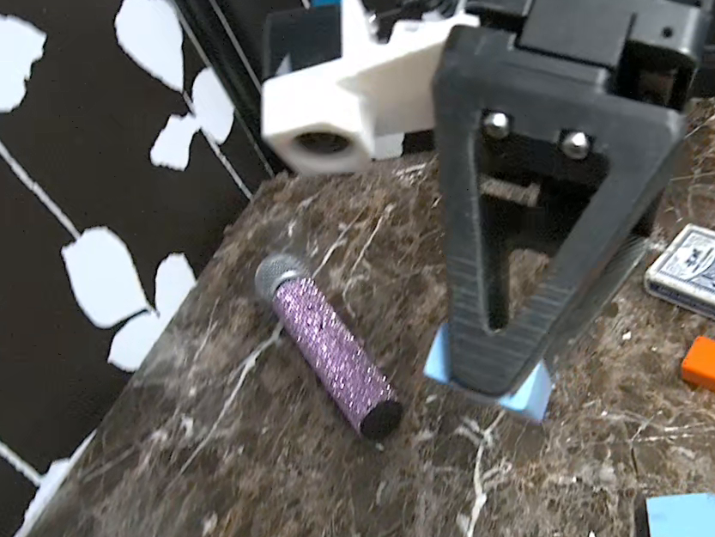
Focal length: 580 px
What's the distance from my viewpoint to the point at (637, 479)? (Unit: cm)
Roughly 32.1 cm.
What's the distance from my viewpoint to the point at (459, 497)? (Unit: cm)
Roughly 37.6 cm.
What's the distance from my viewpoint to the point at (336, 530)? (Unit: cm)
Roughly 40.4 cm.
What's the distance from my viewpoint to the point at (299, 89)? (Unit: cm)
Roughly 20.3 cm.
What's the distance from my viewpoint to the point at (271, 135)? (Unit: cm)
Roughly 20.7 cm.
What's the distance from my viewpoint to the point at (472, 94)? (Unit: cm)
Roughly 14.5 cm.
